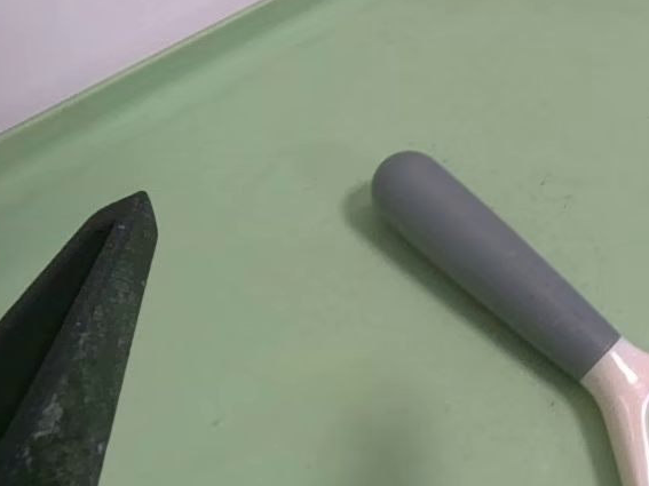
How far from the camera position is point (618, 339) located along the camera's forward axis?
0.19 meters

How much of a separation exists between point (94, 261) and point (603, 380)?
141mm

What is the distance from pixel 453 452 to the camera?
19.7 centimetres

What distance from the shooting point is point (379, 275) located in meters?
0.22

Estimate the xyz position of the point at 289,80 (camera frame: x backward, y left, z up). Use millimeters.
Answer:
(-265, 12, 58)

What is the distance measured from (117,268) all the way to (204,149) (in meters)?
0.15

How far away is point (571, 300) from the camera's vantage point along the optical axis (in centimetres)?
19.7

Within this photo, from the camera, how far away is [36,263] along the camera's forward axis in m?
0.23

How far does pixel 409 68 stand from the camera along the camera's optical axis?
0.27 metres

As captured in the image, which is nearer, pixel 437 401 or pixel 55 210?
pixel 437 401

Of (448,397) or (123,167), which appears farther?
(123,167)

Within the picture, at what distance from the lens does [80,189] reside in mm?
241

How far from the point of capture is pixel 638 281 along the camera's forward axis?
222 mm

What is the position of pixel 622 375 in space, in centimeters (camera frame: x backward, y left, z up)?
(-18.9, -7.8, -3.5)

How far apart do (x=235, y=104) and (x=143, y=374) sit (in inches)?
3.97

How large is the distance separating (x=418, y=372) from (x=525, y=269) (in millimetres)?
42

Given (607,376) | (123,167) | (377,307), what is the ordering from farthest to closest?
1. (123,167)
2. (377,307)
3. (607,376)

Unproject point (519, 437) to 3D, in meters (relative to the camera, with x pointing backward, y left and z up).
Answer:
(-0.198, -0.053, -0.053)

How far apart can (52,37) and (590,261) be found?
0.21 meters

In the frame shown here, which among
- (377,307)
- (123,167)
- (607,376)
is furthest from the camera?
(123,167)

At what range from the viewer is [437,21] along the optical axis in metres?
0.28

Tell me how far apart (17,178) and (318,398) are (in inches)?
4.81

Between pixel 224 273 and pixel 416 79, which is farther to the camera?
pixel 416 79
